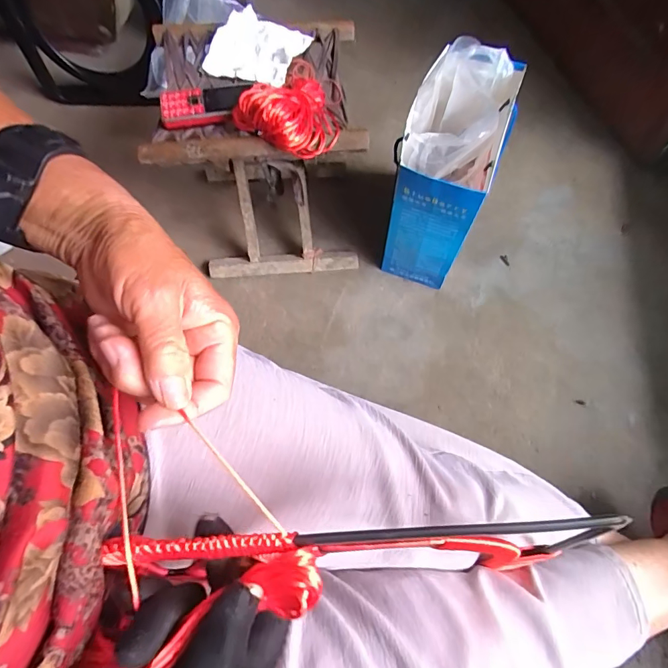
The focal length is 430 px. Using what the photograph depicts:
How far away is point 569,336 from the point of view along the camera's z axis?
0.75m

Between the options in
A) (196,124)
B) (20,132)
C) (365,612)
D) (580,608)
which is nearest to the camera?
(20,132)

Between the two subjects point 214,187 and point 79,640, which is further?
point 214,187

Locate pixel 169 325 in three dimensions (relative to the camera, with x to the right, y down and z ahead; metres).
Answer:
(-0.083, -0.005, 0.219)

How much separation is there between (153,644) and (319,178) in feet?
2.75

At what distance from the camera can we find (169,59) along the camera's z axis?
58.7cm

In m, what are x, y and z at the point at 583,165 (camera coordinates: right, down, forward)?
(0.526, -0.355, 0.866)

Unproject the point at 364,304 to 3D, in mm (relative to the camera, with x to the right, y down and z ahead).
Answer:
(58, -55, 783)

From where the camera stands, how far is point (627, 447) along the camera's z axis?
0.67m

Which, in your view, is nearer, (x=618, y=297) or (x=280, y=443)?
(x=280, y=443)

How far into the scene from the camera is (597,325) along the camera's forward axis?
75.2 cm

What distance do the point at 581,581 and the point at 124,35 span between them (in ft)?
4.32

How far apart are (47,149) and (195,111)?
0.33 metres

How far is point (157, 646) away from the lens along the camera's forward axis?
207 millimetres

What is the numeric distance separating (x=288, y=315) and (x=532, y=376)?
43.6 cm

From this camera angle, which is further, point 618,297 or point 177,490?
point 618,297

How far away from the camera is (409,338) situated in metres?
0.75

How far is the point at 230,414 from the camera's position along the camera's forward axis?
29.9 cm

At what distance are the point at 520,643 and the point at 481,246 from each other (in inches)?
25.24

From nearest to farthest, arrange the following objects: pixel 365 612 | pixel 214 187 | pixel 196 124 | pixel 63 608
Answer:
pixel 63 608 → pixel 365 612 → pixel 196 124 → pixel 214 187

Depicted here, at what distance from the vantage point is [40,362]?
0.23m

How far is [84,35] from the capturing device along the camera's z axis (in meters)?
0.95

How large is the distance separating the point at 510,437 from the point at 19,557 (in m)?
0.65
